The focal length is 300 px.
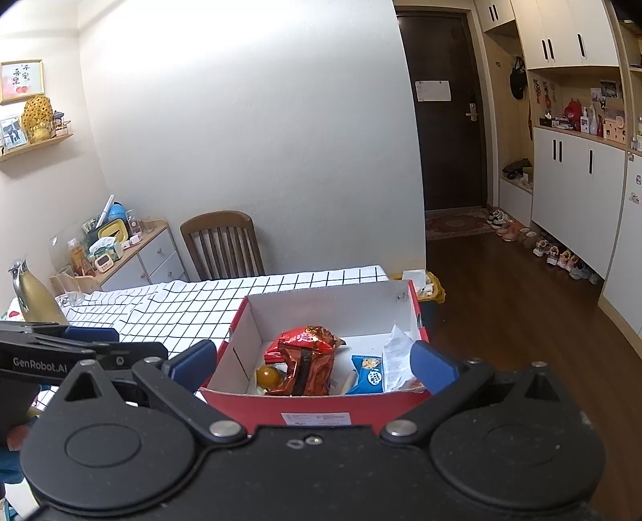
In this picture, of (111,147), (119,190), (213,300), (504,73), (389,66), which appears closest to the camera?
(213,300)

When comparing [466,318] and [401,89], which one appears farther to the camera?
[466,318]

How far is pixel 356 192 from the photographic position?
1246 millimetres

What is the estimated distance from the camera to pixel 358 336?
491 millimetres

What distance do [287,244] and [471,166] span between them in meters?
2.138

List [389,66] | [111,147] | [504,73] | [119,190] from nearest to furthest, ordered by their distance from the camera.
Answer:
[389,66] → [111,147] → [119,190] → [504,73]

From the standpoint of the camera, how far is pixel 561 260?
5.041 feet

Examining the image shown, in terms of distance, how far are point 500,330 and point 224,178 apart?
153.7 centimetres

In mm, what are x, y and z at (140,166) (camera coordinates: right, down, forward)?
(-862, -529, 1226)

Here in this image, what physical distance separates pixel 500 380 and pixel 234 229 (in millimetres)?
1324

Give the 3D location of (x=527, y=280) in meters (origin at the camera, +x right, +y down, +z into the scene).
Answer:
(1.368, 0.049, 1.582)

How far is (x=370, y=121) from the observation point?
109.0 centimetres

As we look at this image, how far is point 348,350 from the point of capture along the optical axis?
46.8 centimetres

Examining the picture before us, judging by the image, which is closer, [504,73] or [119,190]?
[119,190]

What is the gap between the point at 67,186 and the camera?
0.998 m

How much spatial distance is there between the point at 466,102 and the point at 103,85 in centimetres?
280.3

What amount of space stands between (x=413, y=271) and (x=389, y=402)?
1.153 metres

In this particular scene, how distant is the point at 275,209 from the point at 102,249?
0.790 m

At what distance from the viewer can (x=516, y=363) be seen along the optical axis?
109.9cm

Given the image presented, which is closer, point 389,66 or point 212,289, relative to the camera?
point 212,289

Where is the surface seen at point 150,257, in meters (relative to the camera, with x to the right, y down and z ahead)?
(-0.746, -0.071, 1.207)

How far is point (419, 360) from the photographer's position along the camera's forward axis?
0.115 m

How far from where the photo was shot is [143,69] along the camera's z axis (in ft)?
3.215
